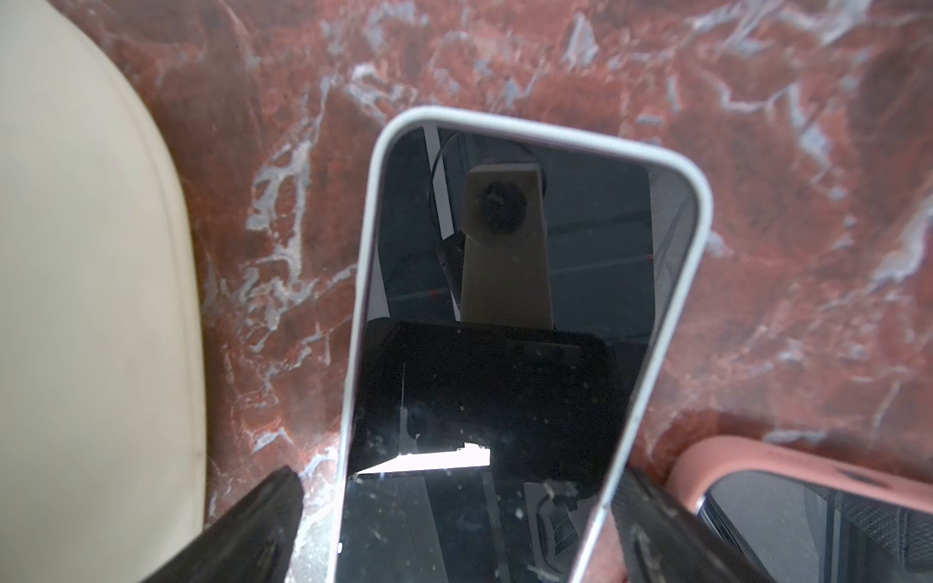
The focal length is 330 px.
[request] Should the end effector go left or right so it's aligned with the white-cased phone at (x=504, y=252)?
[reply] Right
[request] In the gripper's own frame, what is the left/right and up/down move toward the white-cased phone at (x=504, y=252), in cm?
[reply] Right 1.2 centimetres; up 5.9 centimetres
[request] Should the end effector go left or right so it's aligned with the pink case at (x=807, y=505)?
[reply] Right
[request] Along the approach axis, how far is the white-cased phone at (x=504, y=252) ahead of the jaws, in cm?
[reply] 1.7 centimetres
